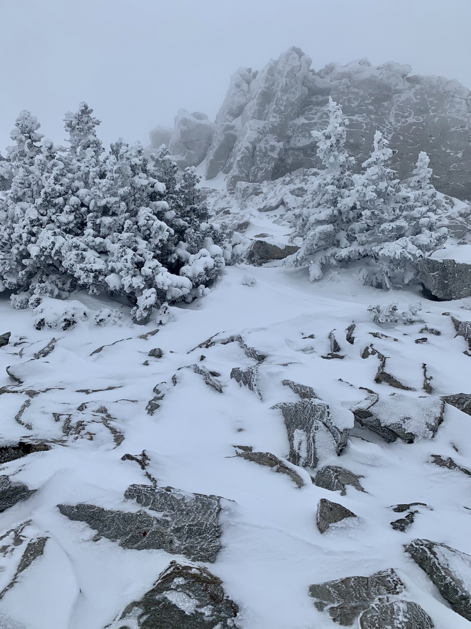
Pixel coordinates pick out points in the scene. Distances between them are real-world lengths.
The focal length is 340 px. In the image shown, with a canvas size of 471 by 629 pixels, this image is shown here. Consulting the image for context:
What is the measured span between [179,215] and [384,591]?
18093 mm

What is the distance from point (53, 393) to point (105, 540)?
495 centimetres

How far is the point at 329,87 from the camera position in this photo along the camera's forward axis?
64.3 m

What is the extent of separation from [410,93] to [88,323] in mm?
73495

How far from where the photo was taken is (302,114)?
2539 inches

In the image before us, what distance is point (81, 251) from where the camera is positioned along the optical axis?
49.2ft

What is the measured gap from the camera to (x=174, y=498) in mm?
3459

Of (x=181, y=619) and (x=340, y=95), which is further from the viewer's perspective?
(x=340, y=95)

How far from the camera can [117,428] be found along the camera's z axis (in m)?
5.85

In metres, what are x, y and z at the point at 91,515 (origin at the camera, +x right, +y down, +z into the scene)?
(-1.37, 1.92, 3.25)

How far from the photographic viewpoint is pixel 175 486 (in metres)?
3.92

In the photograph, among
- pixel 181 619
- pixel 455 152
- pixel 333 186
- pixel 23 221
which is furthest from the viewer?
pixel 455 152

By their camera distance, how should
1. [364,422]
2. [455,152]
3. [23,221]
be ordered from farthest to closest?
[455,152], [23,221], [364,422]

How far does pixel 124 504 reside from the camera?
133 inches

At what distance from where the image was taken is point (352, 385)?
714cm

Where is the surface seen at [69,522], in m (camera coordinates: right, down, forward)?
(-1.56, 1.95, 3.20)

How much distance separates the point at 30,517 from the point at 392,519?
3662 millimetres

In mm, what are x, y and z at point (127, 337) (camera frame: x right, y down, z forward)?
(-4232, 881, 13328)

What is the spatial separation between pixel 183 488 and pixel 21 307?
15496 millimetres

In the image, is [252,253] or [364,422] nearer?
[364,422]

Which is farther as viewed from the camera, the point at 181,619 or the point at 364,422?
the point at 364,422

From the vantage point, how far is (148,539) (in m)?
3.02

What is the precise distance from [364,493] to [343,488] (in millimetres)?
256
